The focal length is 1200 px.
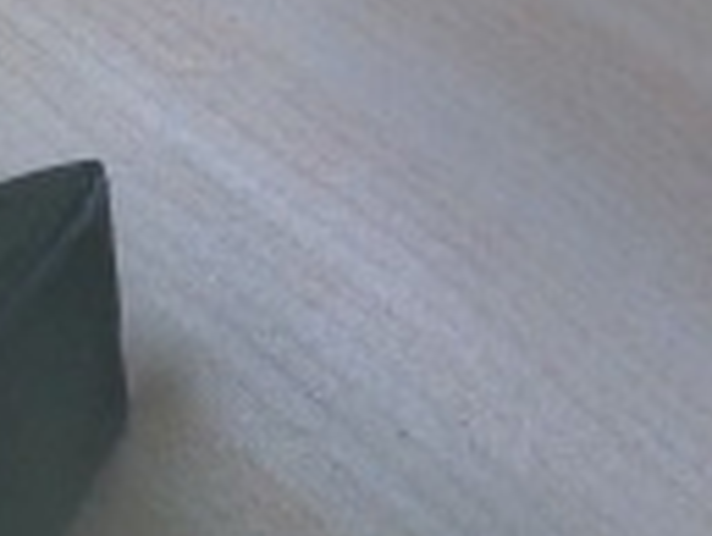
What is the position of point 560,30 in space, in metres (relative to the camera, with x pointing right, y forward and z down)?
(0.021, 0.120, -0.024)

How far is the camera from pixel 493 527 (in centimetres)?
10.2

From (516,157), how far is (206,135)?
0.099 feet

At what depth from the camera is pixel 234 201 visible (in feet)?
0.379

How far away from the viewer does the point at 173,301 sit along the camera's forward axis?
112 millimetres

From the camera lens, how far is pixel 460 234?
11.2cm

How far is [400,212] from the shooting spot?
11.3cm

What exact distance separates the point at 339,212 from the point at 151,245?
1.8cm

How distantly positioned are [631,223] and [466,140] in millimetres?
18

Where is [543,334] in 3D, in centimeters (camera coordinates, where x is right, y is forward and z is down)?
(1.7, 10.7, 0.6)

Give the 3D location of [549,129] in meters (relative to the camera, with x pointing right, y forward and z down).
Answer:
(0.019, 0.115, -0.014)

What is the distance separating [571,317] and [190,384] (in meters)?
0.034

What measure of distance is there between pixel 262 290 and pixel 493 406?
2.4cm

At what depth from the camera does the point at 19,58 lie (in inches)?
4.89

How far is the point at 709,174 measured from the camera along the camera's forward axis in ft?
0.367

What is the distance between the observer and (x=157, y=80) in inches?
4.79

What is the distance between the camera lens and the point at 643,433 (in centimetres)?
10.3
